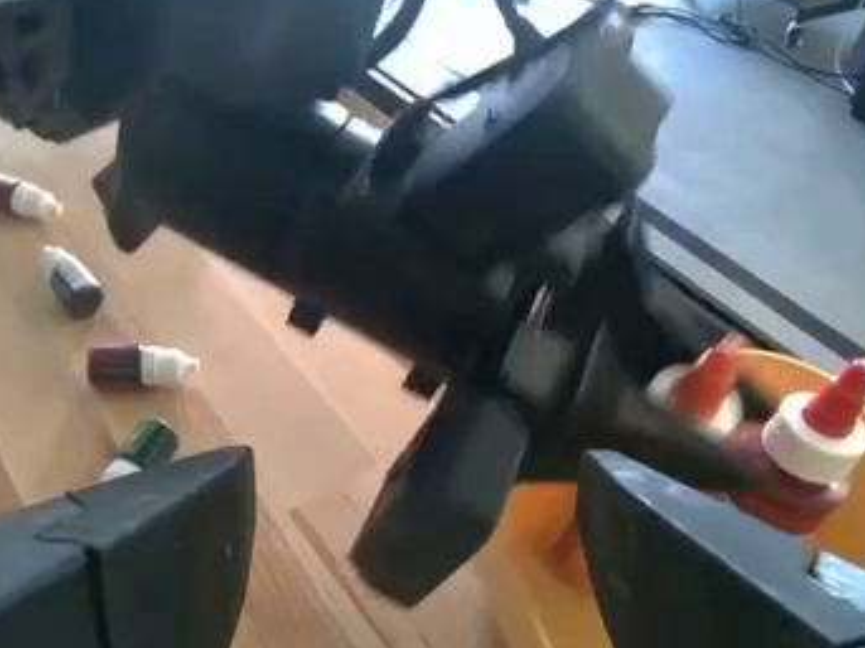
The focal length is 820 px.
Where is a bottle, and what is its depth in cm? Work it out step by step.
Position in the image: (808, 442)
Opposite edges: (783, 403), (844, 495)
Span in the image = √((844 - 783)² + (495 - 403)²) = 110 px
Actual span ≈ 3.4 cm
Distance from the camera = focal length × actual span / span in the image = 820 × 3.4 / 110 = 25.3 cm
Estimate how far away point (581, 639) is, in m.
0.302
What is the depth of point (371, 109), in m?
0.576
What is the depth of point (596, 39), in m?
0.192
